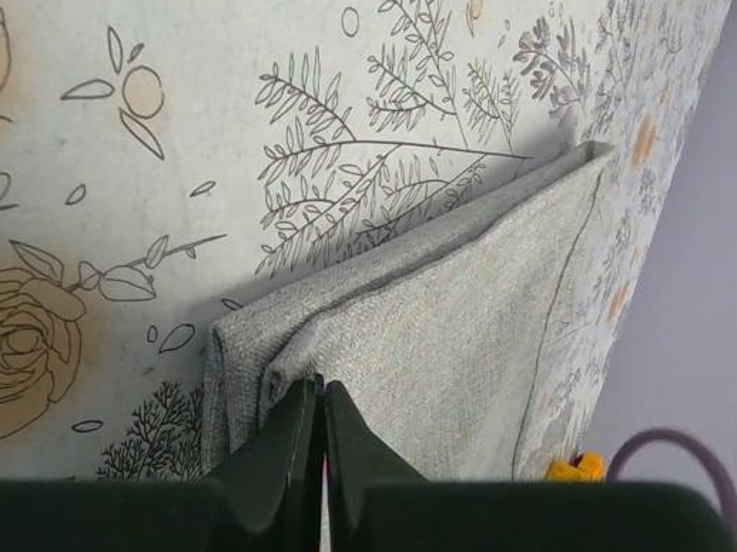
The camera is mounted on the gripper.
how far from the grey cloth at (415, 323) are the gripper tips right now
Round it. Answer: 2 inches
